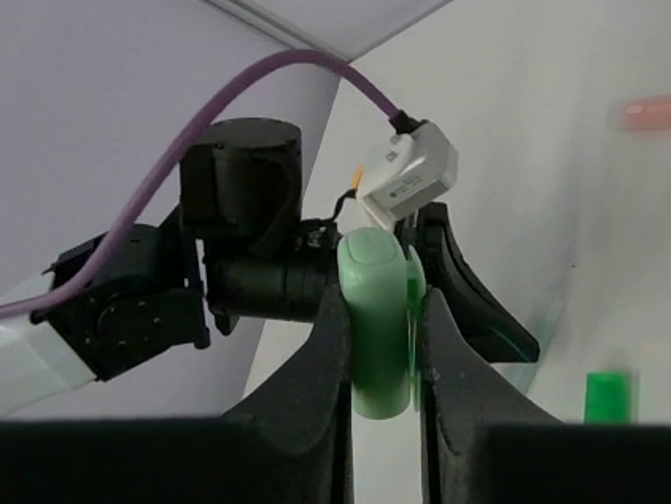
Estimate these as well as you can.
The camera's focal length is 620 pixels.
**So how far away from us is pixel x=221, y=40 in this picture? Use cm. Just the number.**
94.8

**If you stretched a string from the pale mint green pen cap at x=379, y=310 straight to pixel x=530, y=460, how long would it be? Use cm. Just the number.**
9.0

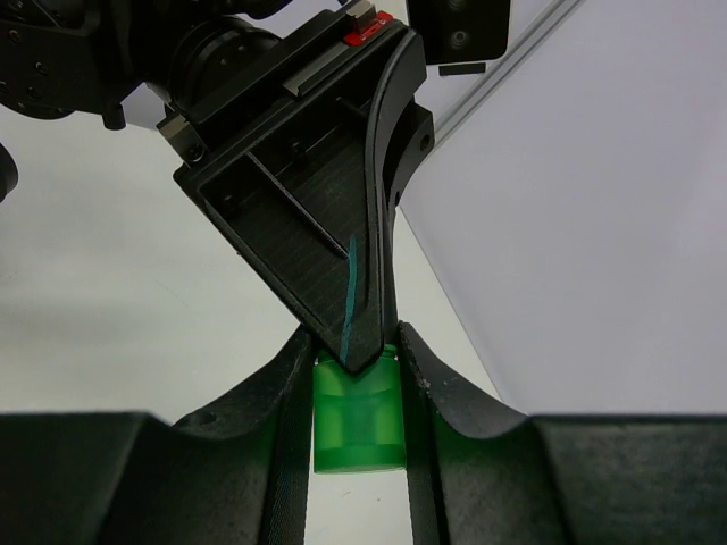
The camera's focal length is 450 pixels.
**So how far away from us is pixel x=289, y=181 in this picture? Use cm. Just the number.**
15.6

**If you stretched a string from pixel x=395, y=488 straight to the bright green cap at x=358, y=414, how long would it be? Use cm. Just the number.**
45.4

